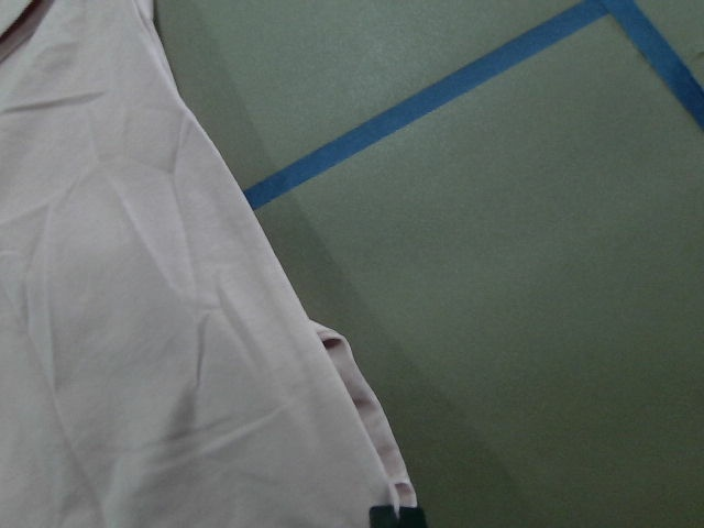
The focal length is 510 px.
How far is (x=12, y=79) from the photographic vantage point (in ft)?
0.811

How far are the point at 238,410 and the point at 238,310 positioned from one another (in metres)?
0.036

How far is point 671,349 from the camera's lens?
0.167 meters

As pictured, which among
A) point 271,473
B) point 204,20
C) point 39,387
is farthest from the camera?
point 204,20

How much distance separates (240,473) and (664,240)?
0.555 feet

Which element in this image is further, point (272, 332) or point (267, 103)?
point (267, 103)

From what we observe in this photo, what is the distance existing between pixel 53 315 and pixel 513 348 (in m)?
0.181

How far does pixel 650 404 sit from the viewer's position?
165 millimetres

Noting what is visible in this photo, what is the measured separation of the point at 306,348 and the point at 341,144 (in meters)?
0.084

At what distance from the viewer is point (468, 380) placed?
0.177 m

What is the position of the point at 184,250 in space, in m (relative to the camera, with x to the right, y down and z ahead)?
(-0.066, -0.005, 0.198)

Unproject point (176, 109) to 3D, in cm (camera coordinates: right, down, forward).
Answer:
(-7.6, -6.6, 22.0)

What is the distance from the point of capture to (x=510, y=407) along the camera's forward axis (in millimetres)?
173

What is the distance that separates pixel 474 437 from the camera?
6.82 inches

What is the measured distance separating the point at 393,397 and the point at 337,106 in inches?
4.68

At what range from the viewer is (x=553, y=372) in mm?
173

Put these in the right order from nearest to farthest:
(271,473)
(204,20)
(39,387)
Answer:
(271,473) < (39,387) < (204,20)

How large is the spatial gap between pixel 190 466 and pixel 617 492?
14.5 cm

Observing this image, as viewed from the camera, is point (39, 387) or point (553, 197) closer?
point (553, 197)

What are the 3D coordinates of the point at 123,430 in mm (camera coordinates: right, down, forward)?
(-87, 64, 192)

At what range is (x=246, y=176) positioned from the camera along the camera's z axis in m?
0.212

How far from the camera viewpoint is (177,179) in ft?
0.682
